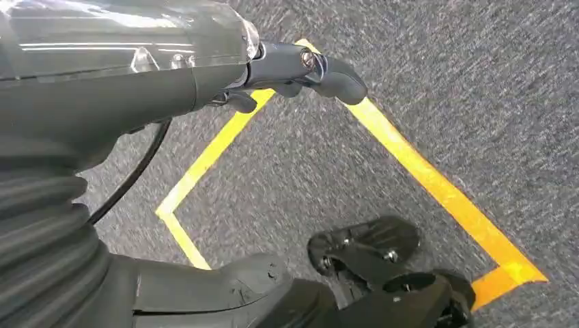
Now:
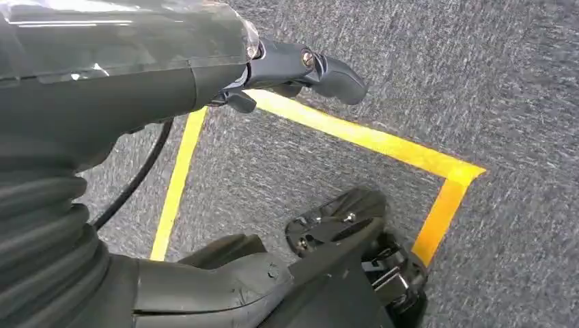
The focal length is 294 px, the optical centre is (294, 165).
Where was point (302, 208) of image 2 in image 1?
[336, 222]
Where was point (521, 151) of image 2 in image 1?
out of view
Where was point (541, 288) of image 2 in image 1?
out of view
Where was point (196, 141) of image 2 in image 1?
[234, 139]
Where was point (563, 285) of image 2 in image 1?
out of view
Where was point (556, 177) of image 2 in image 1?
out of view
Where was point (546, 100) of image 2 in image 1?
out of view
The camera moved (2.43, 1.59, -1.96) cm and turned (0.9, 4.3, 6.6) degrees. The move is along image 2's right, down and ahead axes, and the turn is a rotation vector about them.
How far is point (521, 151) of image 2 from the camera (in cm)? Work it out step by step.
In image 1: out of view, so can't triangulate
Estimated depth ≈ 31.0 cm
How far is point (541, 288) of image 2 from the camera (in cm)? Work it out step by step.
In image 1: out of view, so can't triangulate
Estimated depth ≈ 31.6 cm
